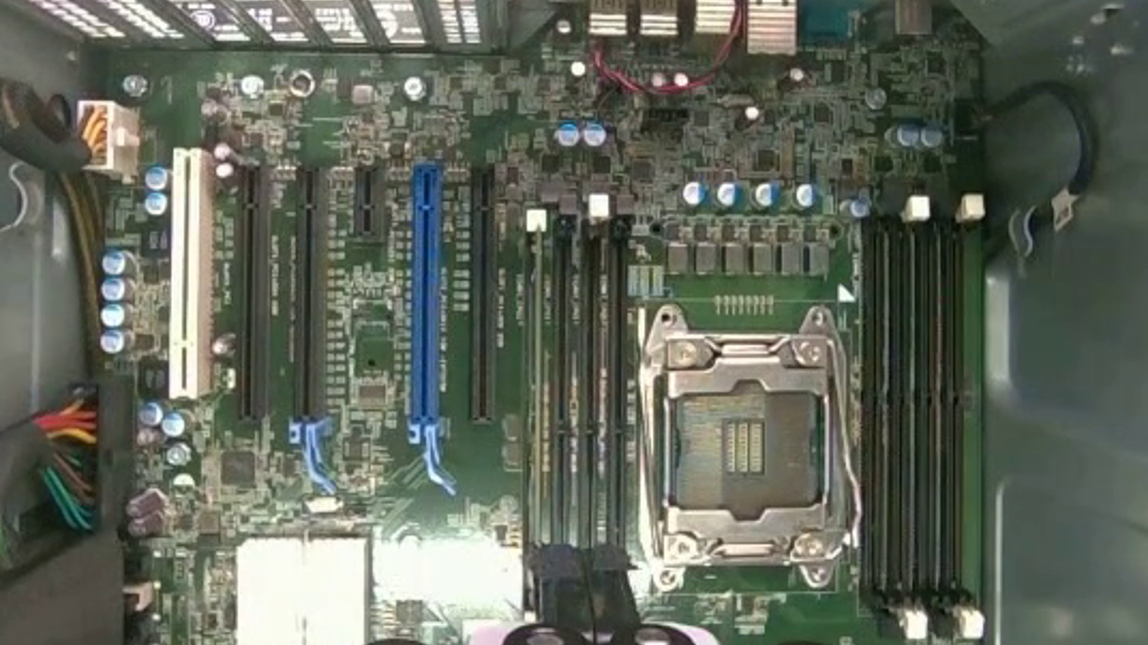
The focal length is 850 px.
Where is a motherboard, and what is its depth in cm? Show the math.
Pixel: (463, 311)
Edges: (138, 387), (979, 358)
Apparent size = sqrt((979 - 138)**2 + (387 - 358)**2) = 841 px
Physical size ~ 30.7 cm
Depth = focal length * physical size / apparent size = 850 * 30.7 / 841 = 31.0 cm
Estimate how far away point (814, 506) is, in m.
0.30
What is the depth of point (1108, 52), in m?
0.25
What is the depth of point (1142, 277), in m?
0.24
